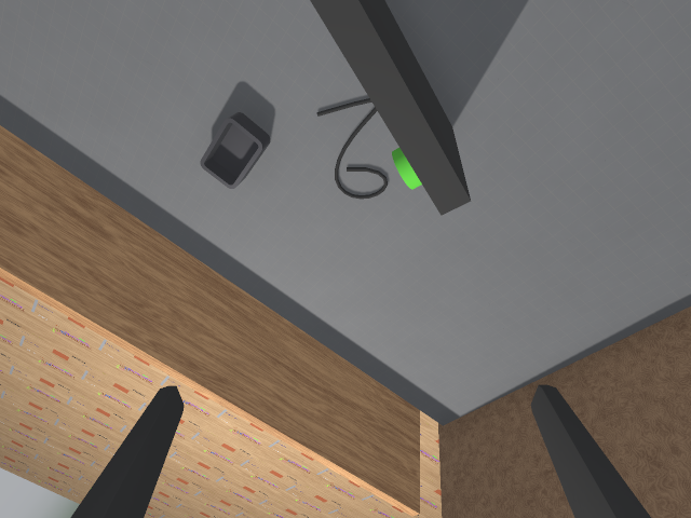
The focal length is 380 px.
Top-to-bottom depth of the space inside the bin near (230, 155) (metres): 0.025
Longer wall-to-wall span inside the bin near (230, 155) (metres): 0.074
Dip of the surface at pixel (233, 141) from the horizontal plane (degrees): 0
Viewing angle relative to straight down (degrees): 35
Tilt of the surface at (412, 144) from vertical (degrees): 90
